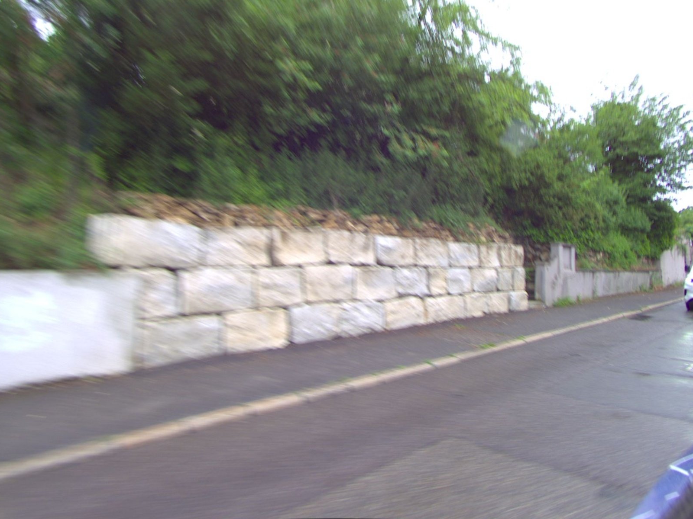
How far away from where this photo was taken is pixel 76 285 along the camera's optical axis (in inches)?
211

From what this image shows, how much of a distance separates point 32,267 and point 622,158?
27452 mm

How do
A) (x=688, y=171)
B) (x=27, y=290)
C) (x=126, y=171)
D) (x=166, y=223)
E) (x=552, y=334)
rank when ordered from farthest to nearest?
(x=688, y=171) → (x=552, y=334) → (x=126, y=171) → (x=166, y=223) → (x=27, y=290)

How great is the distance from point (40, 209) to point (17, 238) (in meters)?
1.02

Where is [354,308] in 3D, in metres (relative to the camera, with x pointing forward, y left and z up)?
(8.58, -0.16, -0.95)

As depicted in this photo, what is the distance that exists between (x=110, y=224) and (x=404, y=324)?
614cm

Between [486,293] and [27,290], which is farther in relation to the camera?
[486,293]

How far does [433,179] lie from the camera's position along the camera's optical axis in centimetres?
1194

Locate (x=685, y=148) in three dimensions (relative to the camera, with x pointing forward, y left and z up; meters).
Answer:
(22.33, -17.40, 5.46)

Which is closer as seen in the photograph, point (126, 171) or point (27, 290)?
point (27, 290)

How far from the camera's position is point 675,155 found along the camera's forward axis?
69.8 ft

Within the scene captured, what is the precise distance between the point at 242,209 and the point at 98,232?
2.68 m

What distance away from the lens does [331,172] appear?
993cm

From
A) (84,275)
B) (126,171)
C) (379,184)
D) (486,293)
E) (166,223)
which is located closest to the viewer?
(84,275)

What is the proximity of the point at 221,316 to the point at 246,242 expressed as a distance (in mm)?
1261

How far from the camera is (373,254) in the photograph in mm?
9328

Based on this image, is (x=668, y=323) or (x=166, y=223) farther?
(x=668, y=323)

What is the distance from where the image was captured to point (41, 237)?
5.43 meters

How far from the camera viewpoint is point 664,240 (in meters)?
24.3

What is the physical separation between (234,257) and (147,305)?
159 cm

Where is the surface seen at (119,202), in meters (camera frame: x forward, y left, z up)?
(6.50, 3.47, 0.84)

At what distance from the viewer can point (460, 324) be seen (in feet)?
33.6

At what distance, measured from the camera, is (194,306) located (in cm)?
646
